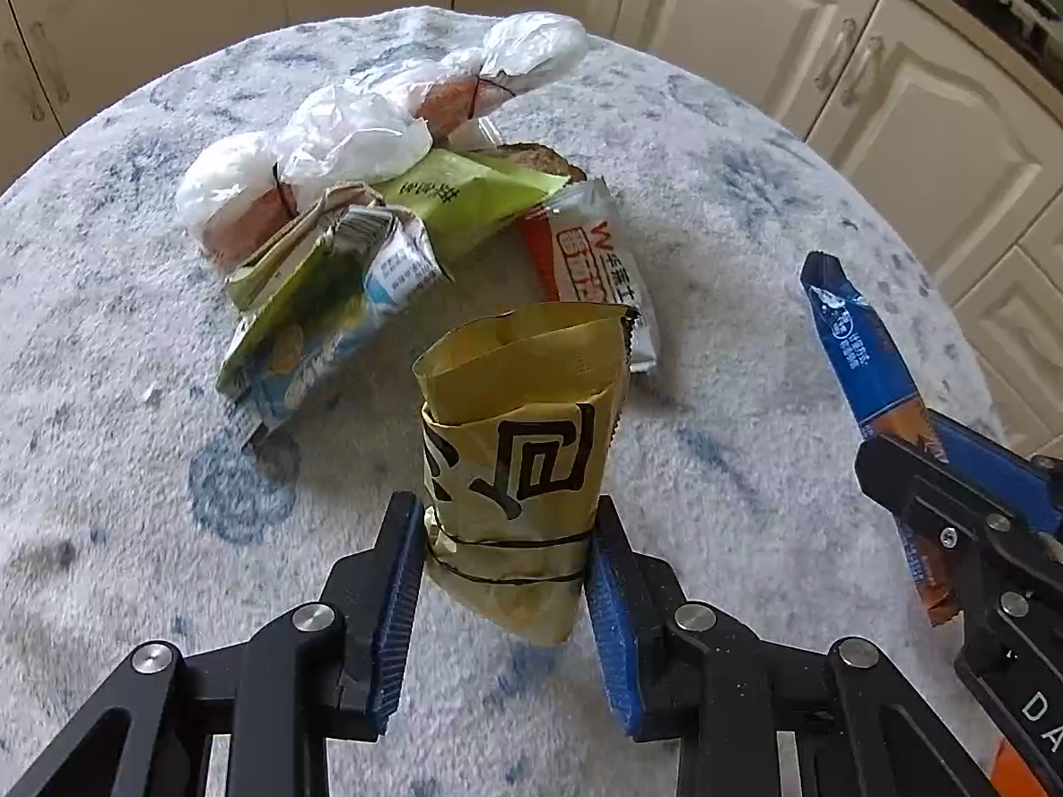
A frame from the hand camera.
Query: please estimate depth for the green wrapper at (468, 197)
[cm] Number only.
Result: 17.7
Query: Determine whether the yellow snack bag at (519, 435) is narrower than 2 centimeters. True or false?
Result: false
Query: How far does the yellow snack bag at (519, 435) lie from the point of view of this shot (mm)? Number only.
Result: 96
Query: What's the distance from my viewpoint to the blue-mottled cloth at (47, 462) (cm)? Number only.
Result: 15.0
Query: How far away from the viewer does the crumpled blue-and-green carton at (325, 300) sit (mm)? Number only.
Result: 153
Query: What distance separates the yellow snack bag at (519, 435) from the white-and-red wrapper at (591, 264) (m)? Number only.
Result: 0.109
